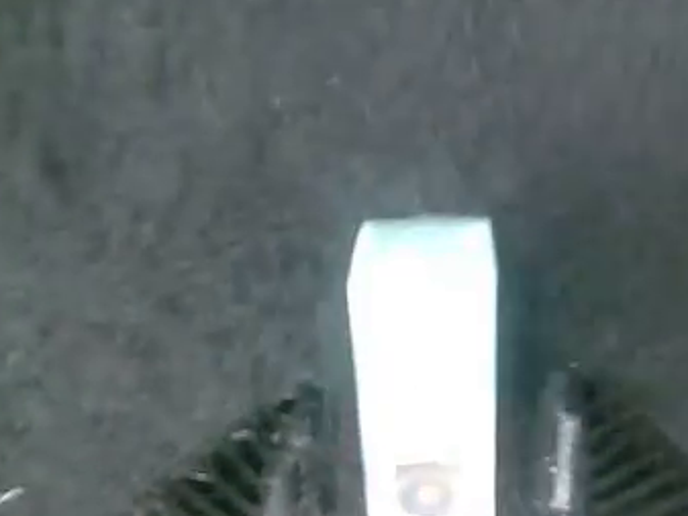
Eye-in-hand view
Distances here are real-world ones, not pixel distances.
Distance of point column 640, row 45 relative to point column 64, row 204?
7.9 centimeters

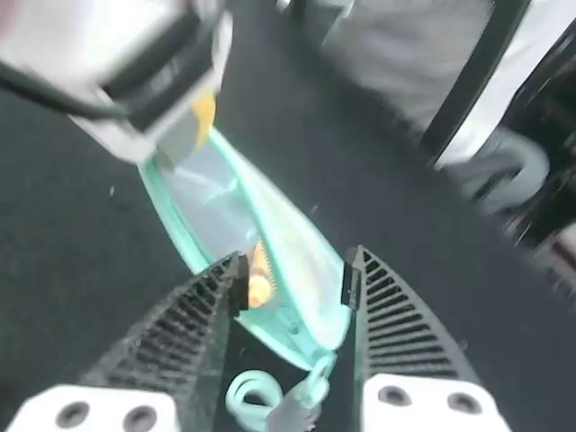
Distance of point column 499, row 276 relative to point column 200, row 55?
40.6 centimeters

